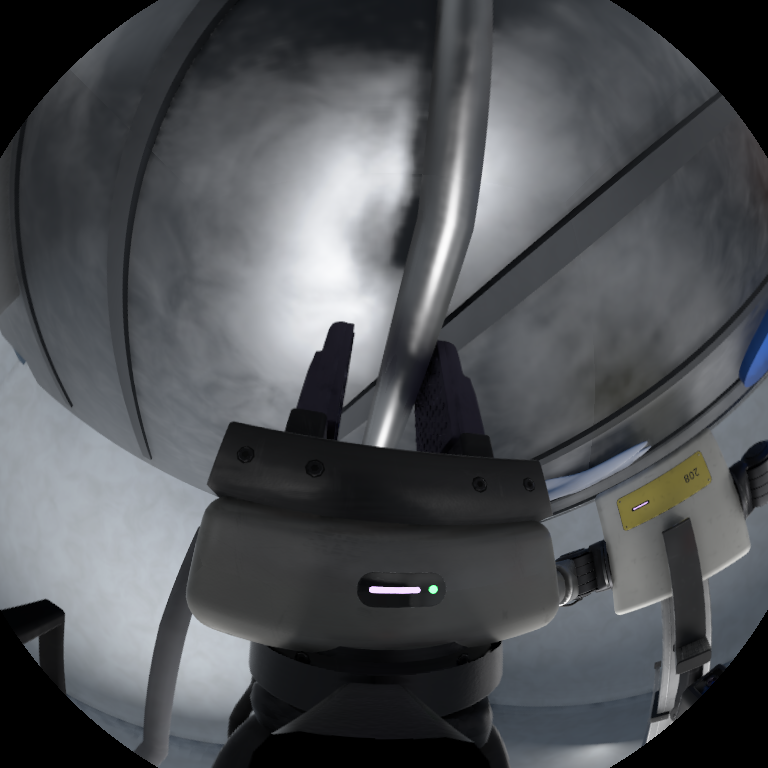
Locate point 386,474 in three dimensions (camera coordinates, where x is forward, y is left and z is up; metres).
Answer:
(0.063, -0.001, -0.022)

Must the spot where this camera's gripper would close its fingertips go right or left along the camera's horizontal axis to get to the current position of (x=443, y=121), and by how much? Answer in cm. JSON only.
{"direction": "right", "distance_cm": 1.8}

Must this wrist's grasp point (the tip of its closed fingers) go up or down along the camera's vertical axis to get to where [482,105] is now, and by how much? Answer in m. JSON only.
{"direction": "up", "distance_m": 0.081}

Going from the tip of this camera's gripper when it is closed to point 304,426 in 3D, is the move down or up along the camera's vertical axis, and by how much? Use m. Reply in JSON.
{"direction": "down", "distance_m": 0.023}

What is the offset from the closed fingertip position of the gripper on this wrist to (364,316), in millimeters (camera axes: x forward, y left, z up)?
(53, 15, 36)

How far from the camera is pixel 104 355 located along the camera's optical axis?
0.698 ft

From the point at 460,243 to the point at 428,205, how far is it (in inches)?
0.69

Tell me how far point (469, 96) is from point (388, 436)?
6.10 inches

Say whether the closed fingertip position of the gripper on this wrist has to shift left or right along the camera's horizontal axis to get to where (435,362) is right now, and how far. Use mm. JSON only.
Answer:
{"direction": "right", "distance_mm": 20}

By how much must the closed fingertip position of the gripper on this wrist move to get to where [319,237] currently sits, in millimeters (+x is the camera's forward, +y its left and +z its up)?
(10, 40, 77)

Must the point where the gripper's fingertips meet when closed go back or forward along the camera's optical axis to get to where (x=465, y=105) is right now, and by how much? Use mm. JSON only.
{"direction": "back", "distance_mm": 81}

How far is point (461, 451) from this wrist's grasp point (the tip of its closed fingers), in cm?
6.4

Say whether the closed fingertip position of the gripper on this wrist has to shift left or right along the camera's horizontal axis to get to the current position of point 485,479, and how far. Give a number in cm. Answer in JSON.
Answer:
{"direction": "right", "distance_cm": 2.6}

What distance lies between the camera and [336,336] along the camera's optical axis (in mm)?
105

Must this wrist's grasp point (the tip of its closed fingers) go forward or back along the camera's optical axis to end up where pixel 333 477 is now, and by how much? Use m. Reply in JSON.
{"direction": "back", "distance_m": 0.071}

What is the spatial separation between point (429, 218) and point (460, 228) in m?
0.011

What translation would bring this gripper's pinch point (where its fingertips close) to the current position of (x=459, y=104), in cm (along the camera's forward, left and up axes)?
(-8.1, -2.2, 7.8)

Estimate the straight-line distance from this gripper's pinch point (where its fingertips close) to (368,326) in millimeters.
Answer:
67

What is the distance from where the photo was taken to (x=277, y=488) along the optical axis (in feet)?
0.180

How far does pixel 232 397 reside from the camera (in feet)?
0.845
